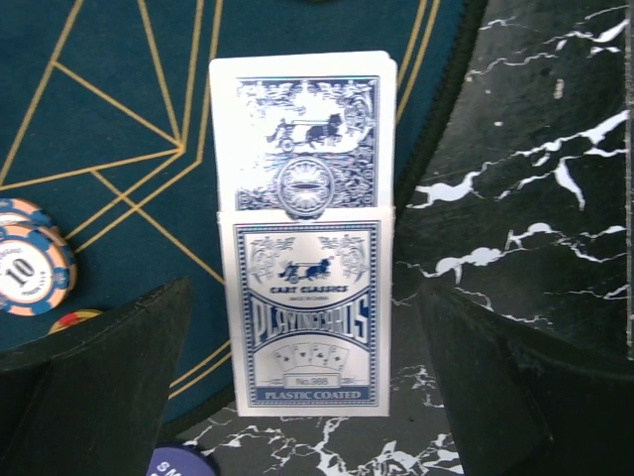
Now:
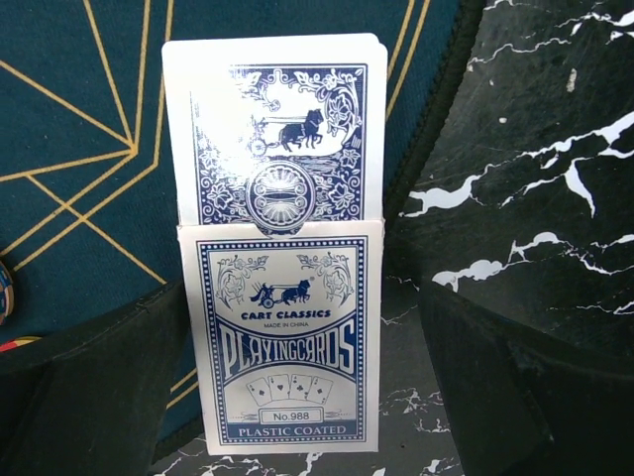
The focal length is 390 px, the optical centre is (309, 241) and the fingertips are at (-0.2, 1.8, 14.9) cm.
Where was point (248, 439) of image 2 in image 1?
[273, 402]
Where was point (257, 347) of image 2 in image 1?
[283, 318]
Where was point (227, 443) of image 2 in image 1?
[255, 405]
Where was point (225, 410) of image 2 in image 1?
[254, 374]
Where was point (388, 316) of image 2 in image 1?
[398, 298]
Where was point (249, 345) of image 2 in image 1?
[276, 316]
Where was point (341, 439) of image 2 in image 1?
[355, 404]
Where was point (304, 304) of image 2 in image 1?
[324, 280]
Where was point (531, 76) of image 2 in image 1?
[522, 86]
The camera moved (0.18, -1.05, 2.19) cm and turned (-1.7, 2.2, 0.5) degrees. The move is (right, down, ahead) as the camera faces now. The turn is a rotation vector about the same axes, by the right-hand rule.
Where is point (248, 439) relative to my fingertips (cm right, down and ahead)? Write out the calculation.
In image 1: (273, 402)
Lens distortion: small
With the camera's turn undone = (273, 402) rotated by (1.7, -2.2, -0.5) degrees = (260, 390)
Disparity in y = 390 - 439 = -49 px
Pixels from centre = 390 - 241 = 149 px
Depth = (focal length * move down - pixels from centre * move ahead) / disparity = (390 * (-1.05) - 149 * 2.19) / (-49) = (-409.5 - 326.31) / (-49) = -735.81 / (-49) = 15.0 cm
Right of the camera = (x - centre x) * depth / focal length = (248 - 309) * 15.0 / 390 = -2.3 cm
Down from the camera = (y - centre y) * depth / focal length = (439 - 241) * 15.0 / 390 = 7.6 cm
From the fingertips = (right, down, depth) - fingertips = (-2.3, 7.6, 15.0) - (-0.2, 1.8, 14.9) = (-2.1, 5.8, 0.1) cm
Between the fingers? no
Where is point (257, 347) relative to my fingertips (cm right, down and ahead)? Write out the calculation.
In image 1: (283, 318)
Lens distortion: small
With the camera's turn undone = (283, 318) rotated by (1.7, -2.2, -0.5) degrees = (269, 307)
Disparity in y = 307 - 347 = -40 px
Pixels from centre = 307 - 241 = 66 px
Depth = (focal length * move down - pixels from centre * move ahead) / disparity = (390 * (-1.05) - 66 * 2.19) / (-40) = (-409.5 - 144.54) / (-40) = -554.04 / (-40) = 13.9 cm
Right of the camera = (x - centre x) * depth / focal length = (257 - 309) * 13.9 / 390 = -1.9 cm
Down from the camera = (y - centre y) * depth / focal length = (347 - 241) * 13.9 / 390 = 3.8 cm
From the fingertips = (right, down, depth) - fingertips = (-1.9, 3.8, 13.9) - (-0.2, 1.8, 14.9) = (-1.7, 2.0, -1.0) cm
Between the fingers? yes
